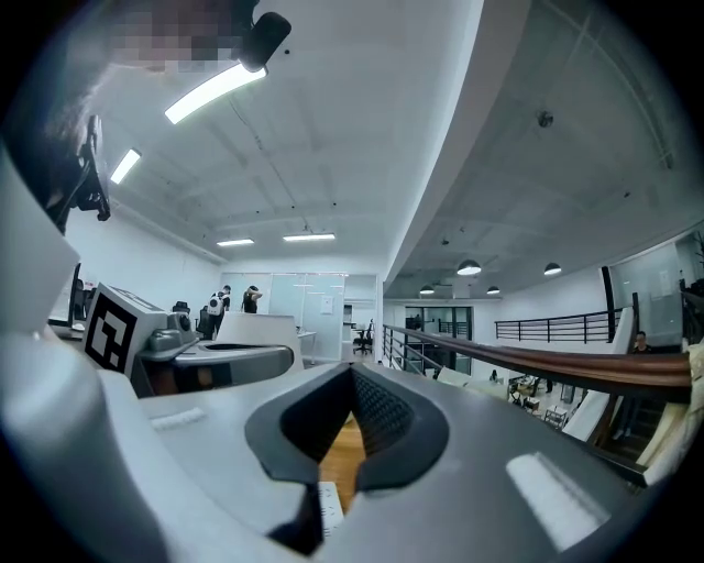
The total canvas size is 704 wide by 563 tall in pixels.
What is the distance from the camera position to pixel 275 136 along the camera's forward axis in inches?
76.99

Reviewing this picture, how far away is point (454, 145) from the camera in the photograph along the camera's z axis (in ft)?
2.534

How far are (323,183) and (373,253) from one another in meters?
2.182

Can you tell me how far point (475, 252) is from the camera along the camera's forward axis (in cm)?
420.1

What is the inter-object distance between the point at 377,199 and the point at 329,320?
3.017 metres

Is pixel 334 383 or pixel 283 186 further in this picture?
pixel 283 186

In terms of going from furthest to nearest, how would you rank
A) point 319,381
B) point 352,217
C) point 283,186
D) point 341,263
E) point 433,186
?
point 341,263, point 352,217, point 283,186, point 433,186, point 319,381

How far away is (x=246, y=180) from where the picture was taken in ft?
8.960

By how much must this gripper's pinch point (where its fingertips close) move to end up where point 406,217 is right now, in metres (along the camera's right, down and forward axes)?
(0.668, -0.840, 1.810)

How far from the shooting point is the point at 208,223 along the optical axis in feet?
12.905

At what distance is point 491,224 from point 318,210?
4039mm

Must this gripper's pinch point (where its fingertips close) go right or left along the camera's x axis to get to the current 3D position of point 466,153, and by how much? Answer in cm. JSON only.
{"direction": "right", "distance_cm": 74.9}

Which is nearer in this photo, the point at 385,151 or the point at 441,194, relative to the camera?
the point at 441,194

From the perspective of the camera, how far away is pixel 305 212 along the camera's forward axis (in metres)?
3.745

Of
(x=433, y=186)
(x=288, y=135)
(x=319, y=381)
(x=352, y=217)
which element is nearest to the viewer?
(x=319, y=381)

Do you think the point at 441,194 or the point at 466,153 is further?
the point at 441,194

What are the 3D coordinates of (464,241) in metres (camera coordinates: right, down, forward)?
(2.954, -1.053, 3.848)

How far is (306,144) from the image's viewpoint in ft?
6.980

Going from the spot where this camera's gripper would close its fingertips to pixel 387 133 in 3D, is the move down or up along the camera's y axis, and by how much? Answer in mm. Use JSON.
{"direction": "up", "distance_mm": 2161}

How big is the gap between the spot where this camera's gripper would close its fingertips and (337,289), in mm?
4224

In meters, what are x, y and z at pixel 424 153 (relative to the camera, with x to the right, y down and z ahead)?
(0.604, -1.082, 1.142)

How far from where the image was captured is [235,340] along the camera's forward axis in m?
0.228

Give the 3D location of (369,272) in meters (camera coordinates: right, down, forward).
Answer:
(0.429, -0.236, 4.280)

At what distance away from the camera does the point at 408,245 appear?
2261mm

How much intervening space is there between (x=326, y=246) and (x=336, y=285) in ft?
3.734

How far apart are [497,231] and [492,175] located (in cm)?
183.8

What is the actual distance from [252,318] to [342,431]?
44.7cm
